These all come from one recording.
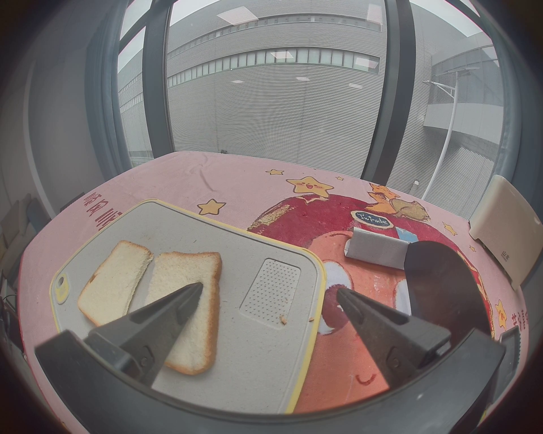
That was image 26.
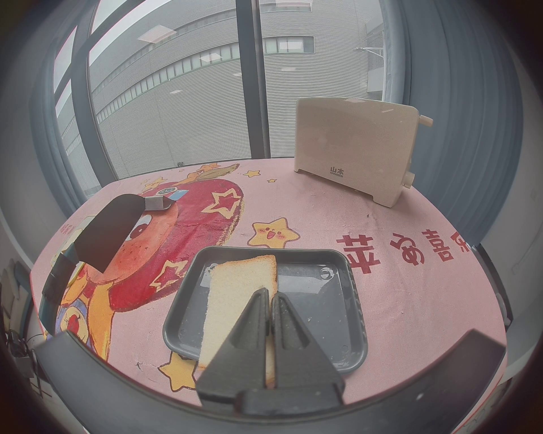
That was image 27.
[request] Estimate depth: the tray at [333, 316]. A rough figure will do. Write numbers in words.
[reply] ten centimetres
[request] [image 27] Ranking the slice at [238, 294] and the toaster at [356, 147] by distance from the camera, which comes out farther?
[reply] the toaster
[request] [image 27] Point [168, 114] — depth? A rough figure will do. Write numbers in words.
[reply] seventy-four centimetres
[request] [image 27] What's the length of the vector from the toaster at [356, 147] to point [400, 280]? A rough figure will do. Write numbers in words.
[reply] twenty centimetres
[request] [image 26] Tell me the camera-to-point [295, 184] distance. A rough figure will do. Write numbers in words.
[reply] twenty-six centimetres
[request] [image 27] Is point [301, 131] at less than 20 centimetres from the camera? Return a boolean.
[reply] false
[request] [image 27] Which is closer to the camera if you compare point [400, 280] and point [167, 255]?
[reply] point [400, 280]
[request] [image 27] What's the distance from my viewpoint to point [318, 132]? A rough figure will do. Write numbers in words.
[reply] twenty-four centimetres
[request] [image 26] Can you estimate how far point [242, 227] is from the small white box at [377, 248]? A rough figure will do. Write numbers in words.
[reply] fourteen centimetres
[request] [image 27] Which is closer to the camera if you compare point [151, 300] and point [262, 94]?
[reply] point [151, 300]
